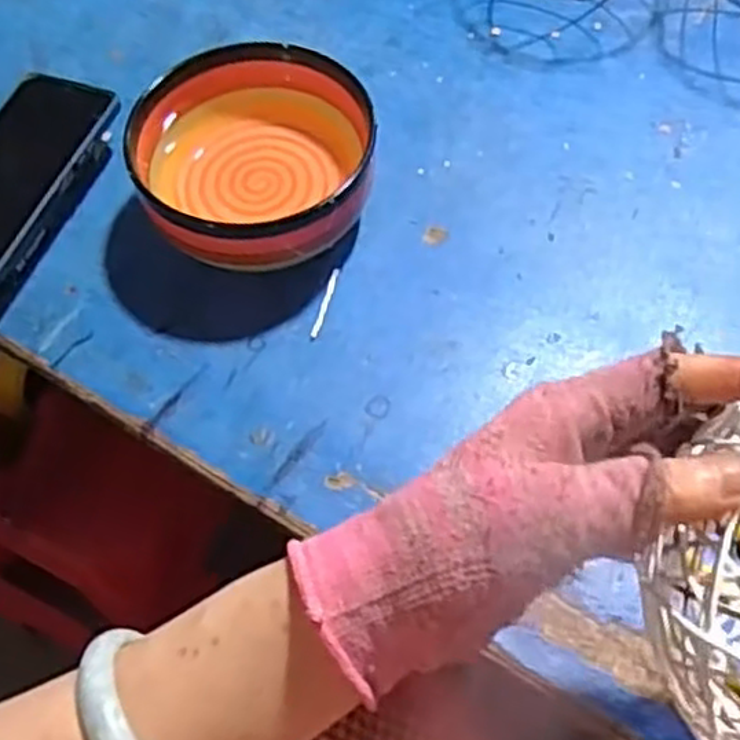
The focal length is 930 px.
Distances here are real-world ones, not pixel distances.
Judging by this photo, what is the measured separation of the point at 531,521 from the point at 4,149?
46.6cm

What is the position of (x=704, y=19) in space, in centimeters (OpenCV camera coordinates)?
(24.7, -25.8, 67.5)

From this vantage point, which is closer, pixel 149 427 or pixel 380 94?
pixel 149 427

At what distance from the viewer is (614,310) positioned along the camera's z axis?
557 mm

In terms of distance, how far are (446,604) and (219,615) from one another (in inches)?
2.95

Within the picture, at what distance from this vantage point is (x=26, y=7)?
0.699 m

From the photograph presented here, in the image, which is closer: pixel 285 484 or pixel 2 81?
pixel 285 484

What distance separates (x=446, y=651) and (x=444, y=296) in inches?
11.79

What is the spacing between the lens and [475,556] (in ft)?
0.890

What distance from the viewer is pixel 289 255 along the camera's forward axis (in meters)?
0.547

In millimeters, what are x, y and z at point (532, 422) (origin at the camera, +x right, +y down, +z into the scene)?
(52, 17, 297)

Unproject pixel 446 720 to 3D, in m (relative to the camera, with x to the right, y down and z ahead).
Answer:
(0.047, 0.217, 0.588)

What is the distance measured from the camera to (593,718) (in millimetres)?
454

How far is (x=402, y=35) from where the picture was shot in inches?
26.68

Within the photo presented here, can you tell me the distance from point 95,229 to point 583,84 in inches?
13.81

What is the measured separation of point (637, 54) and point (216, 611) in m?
0.529

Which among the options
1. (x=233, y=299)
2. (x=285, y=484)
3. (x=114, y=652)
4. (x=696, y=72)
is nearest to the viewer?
(x=114, y=652)

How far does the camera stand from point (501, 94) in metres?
0.645

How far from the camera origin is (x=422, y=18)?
0.685 m

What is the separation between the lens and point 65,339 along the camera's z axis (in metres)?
0.563

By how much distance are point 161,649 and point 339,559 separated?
0.220ft

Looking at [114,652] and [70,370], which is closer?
[114,652]

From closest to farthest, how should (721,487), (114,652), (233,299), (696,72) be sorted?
1. (721,487)
2. (114,652)
3. (233,299)
4. (696,72)
